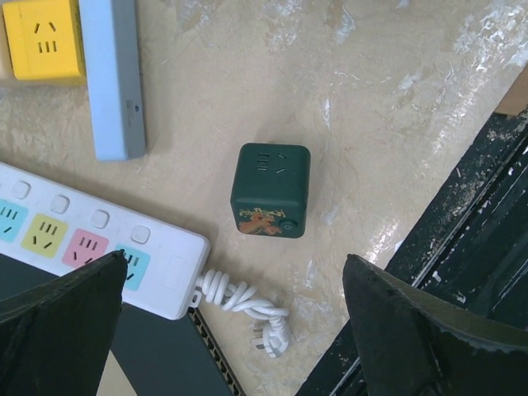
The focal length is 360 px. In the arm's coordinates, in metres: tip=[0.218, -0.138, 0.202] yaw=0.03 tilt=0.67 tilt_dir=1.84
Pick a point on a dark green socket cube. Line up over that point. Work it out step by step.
Dark green socket cube: at (271, 179)
Spot straight below the gripper: (270, 205)
Error right in the image ~ 0.000 m
Error up in the image ~ 0.017 m
Image right, in the arm's axes = (cos(yaw), sin(yaw)) = (cos(0.03), sin(0.03)) = (1.000, 0.030)
Image up, in the arm's axes = (-sin(yaw), cos(yaw)) = (-0.030, 1.000)
Move = error right * image right + error up * image up = 0.000 * (1.000, 0.030) + 0.017 * (-0.030, 1.000) = (-0.001, 0.017) m
Goal = tip + move = (0.218, -0.138) + (-0.001, 0.017) = (0.217, -0.121) m
Length of the move = sqrt((-0.001)**2 + 0.017**2) = 0.017 m
Lined up already (within 0.02 m)? 0.017 < 0.02, so yes
